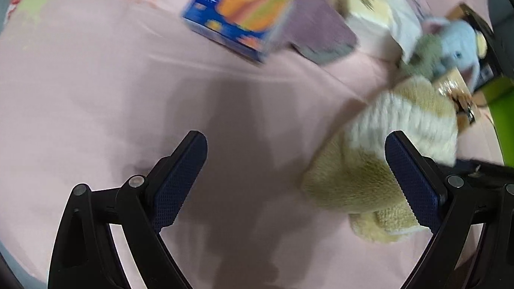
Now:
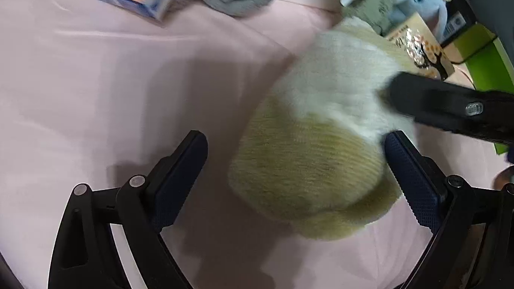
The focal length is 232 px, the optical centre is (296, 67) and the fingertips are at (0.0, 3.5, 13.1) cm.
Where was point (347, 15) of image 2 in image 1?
[408, 73]
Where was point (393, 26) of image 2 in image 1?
[435, 78]
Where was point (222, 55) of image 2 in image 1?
[311, 98]
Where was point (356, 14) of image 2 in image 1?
[415, 72]
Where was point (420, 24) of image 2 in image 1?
[457, 78]
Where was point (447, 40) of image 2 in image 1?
[476, 89]
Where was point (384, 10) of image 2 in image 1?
[432, 66]
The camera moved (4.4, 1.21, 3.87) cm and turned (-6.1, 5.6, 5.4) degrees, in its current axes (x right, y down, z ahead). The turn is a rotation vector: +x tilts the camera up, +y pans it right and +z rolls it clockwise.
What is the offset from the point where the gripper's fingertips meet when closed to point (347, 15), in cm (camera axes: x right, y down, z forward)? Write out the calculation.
Same point in image 1: (408, 73)
Lens distortion: too large to triangulate
Estimated depth: about 17.8 cm
Right of the camera: about 4.1 cm
Down from the camera: about -4.1 cm
Offset = (right, down, depth) - fingertips = (4.1, -4.1, 17.8) - (0.0, 3.5, 13.1) = (4.1, -7.6, 4.7) cm
Would the fingertips close on that exact spot? no
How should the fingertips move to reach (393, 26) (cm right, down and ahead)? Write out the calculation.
Same point in image 1: (435, 78)
Lens distortion: too large to triangulate
Estimated depth: about 21.2 cm
Right of the camera: about 9.6 cm
Down from the camera: about -4.0 cm
Offset = (right, down, depth) - fingertips = (9.6, -4.0, 21.2) - (0.0, 3.5, 13.1) = (9.6, -7.5, 8.1) cm
Would the fingertips close on that exact spot? no
